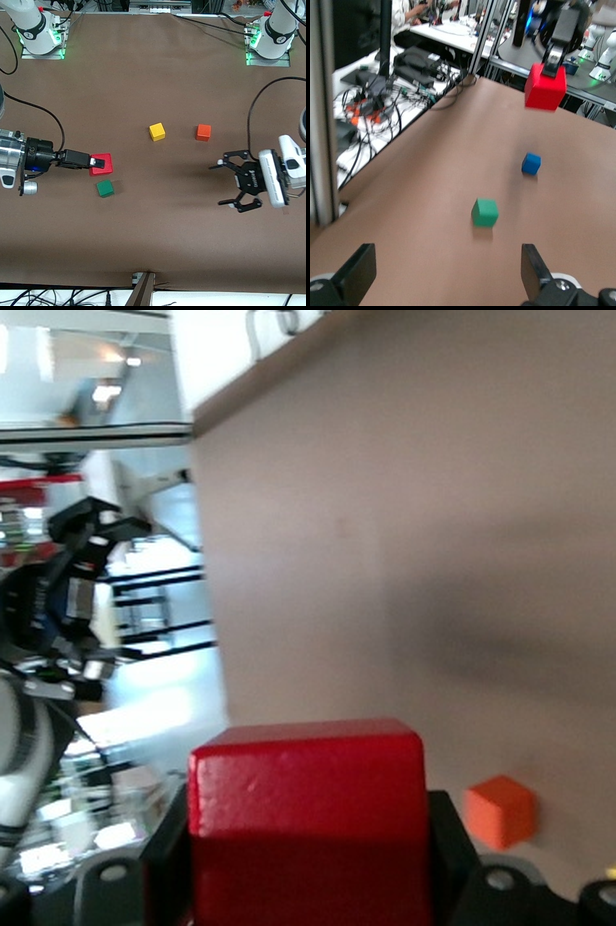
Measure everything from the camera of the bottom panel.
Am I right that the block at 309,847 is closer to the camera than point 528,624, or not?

yes

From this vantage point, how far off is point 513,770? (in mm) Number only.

637

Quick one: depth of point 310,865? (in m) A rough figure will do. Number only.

0.13

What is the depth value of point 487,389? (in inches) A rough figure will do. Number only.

22

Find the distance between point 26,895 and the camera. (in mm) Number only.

113

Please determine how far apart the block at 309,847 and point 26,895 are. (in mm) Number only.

53

